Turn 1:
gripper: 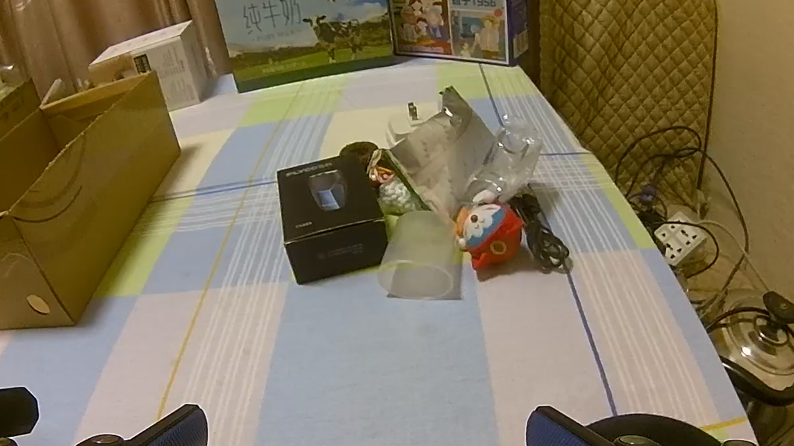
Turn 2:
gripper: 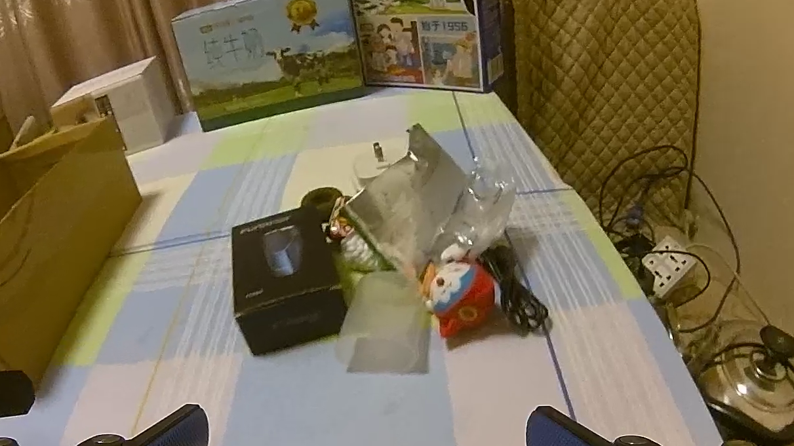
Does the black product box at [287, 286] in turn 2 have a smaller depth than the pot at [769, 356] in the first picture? yes
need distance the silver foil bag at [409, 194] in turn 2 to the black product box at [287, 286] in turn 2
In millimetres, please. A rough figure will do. 129
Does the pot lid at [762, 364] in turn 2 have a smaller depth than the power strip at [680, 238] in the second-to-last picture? yes
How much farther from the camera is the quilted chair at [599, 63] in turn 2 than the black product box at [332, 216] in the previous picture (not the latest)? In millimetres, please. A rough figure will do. 360
